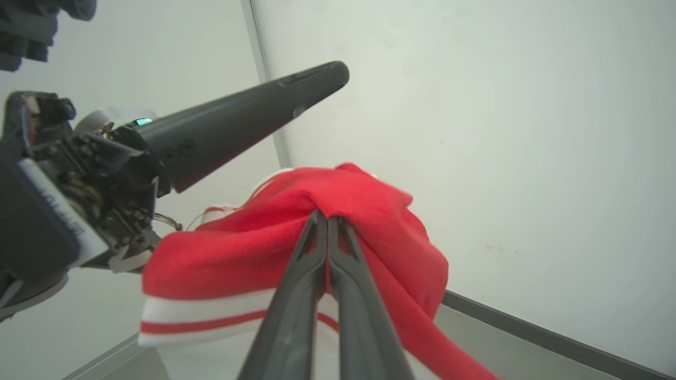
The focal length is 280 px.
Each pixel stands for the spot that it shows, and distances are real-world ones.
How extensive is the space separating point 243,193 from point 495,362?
750 millimetres

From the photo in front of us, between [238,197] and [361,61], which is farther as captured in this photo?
[238,197]

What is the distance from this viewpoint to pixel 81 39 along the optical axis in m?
0.517

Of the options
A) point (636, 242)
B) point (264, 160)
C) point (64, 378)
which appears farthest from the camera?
point (264, 160)

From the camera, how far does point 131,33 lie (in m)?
0.576

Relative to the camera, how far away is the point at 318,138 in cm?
82.2

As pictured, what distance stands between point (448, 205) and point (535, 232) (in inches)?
6.53

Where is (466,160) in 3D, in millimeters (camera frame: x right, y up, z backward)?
(246, 57, -535)

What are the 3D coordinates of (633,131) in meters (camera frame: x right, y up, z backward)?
(0.392, 0.079, -0.354)

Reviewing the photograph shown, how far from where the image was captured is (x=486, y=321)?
62.3 cm

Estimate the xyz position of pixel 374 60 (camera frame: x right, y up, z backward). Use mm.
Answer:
(78, 273, -605)

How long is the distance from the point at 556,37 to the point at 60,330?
101.7 centimetres

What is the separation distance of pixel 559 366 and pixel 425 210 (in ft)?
1.349

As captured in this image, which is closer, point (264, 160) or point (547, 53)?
point (547, 53)

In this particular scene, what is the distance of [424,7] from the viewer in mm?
499

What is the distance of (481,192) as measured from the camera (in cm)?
53.7

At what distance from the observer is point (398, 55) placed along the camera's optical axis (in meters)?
0.564

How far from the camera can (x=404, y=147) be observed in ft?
2.053

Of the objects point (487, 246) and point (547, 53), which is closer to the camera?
point (547, 53)

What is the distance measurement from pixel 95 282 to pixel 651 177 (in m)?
0.985

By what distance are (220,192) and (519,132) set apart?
70.1cm

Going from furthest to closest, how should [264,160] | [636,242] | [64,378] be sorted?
1. [264,160]
2. [64,378]
3. [636,242]

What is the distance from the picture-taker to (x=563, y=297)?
48.8 centimetres
